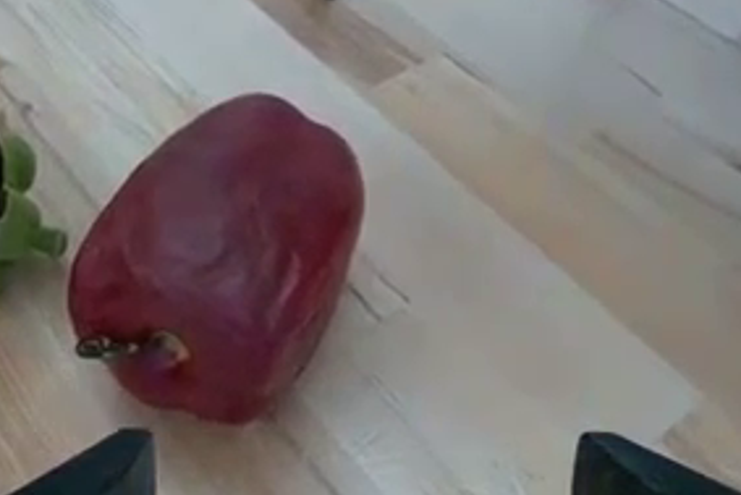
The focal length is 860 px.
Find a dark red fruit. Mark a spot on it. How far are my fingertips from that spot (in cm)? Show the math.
Where the fingertips would meet: at (374, 470), depth ≈ 10.9 cm
Dark red fruit: at (221, 252), depth ≈ 18.6 cm
Ahead = object depth − fingertip depth = 18.6 − 10.9 = 7.7 cm
Right of the fingertips ≈ -2.6 cm
Down from the fingertips ≈ -3.4 cm
Distance = √(ahead² + right² + down²) = √(7.7² + (-2.6)² + (-3.4)²) = 8.8 cm
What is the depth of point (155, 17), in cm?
32.0
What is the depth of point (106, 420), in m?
0.222
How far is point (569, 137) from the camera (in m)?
0.284
